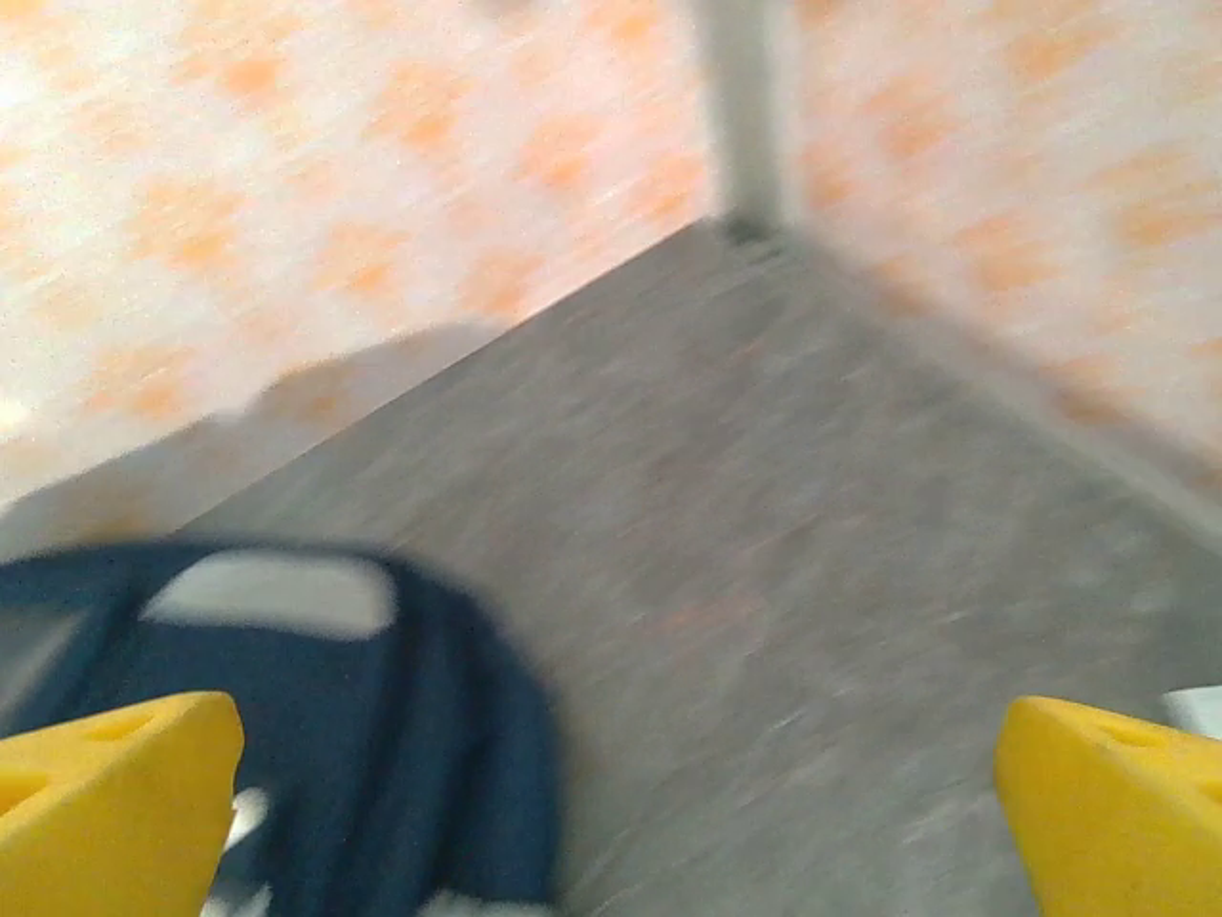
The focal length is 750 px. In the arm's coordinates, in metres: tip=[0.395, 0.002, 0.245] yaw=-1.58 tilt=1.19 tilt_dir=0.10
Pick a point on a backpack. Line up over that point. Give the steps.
Backpack: at (287, 763)
Going straight down, the gripper lands: below the image
Offset right in the image ≈ -0.171 m
Offset up in the image ≈ 0.061 m
Image right, in the arm's axes = (cos(yaw), sin(yaw)) = (cos(-1.58), sin(-1.58)) = (-0.009, -1.000)
Image up, in the arm's axes = (-sin(yaw), cos(yaw)) = (1.000, -0.009)
Move = offset right × image right + offset up × image up = -0.171 × (-0.009, -1.000) + 0.061 × (1.000, -0.009) = (0.063, 0.170) m
Target = tip + move = (0.395, 0.002) + (0.063, 0.170) = (0.458, 0.172) m
Length of the move = √(0.063² + 0.170²) = 0.181 m
Lined up already (within 0.02 m)? 0.181 ≥ 0.02, so no
